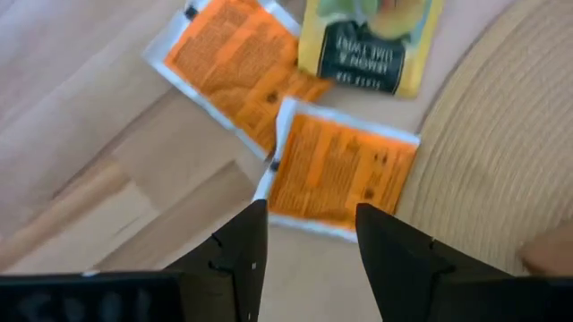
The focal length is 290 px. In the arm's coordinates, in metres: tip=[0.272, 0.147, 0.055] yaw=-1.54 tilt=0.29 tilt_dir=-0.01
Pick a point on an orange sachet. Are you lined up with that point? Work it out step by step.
Orange sachet: at (340, 168)
Going straight down, the gripper lands at: (307, 194)
Offset right in the picture ≈ 0.017 m
Offset up in the picture ≈ 0.013 m
Picture right, in the arm's axes = (cos(yaw), sin(yaw)) = (cos(-1.54), sin(-1.54)) = (0.031, -1.000)
Picture up, in the arm's axes = (-sin(yaw), cos(yaw)) = (1.000, 0.031)
Move = offset right × picture right + offset up × picture up = 0.017 × (0.031, -1.000) + 0.013 × (1.000, 0.031) = (0.014, -0.017) m
New position = tip + move = (0.272, 0.147) + (0.014, -0.017) = (0.286, 0.130) m
Distance to move = √(0.014² + (-0.017)²) = 0.022 m
Lined up (within 0.02 m)? 0.022 ≥ 0.02, so no
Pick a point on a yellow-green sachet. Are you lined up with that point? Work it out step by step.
Yellow-green sachet: at (372, 40)
Going straight down, the gripper lands at: (307, 194)
Offset right in the picture ≈ 0.032 m
Offset up in the picture ≈ 0.078 m
Picture right, in the arm's axes = (cos(yaw), sin(yaw)) = (cos(-1.54), sin(-1.54)) = (0.031, -1.000)
Picture up, in the arm's axes = (-sin(yaw), cos(yaw)) = (1.000, 0.031)
Move = offset right × picture right + offset up × picture up = 0.032 × (0.031, -1.000) + 0.078 × (1.000, 0.031) = (0.079, -0.030) m
New position = tip + move = (0.272, 0.147) + (0.079, -0.030) = (0.351, 0.117) m
Distance to move = √(0.079² + (-0.030)²) = 0.085 m
Lined up (within 0.02 m)? 0.085 ≥ 0.02, so no
